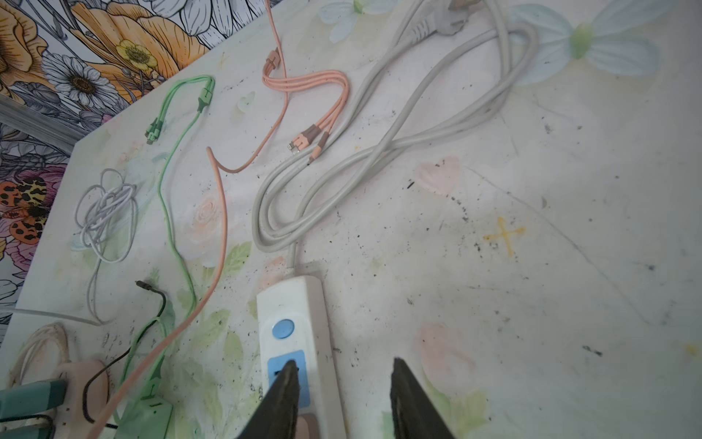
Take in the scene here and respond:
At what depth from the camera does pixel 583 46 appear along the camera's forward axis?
185 millimetres

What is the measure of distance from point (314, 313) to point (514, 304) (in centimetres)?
13.8

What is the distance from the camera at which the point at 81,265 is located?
0.42 m

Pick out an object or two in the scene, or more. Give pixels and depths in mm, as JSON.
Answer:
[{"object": "power strip", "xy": [311, 304], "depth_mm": 191}]

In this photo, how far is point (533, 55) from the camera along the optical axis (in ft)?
0.63

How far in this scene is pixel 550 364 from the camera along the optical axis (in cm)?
14.4

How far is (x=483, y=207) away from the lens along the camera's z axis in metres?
0.18

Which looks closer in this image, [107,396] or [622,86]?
[622,86]

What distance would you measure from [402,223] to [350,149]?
0.10 m

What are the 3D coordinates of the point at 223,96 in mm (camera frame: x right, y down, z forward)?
(-189, -199, 386)

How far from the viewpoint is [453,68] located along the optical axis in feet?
0.74

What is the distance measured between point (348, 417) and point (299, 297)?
8.9 centimetres

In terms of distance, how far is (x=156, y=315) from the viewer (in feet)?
1.00

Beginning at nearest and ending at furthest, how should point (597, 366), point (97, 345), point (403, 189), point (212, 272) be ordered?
1. point (597, 366)
2. point (403, 189)
3. point (212, 272)
4. point (97, 345)

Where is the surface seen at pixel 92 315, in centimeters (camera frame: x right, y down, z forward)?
(-37.0, 11.4, 36.1)

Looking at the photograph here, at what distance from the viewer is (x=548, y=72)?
0.624 feet

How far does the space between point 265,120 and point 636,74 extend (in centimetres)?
34.2

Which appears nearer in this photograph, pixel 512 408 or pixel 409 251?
pixel 512 408
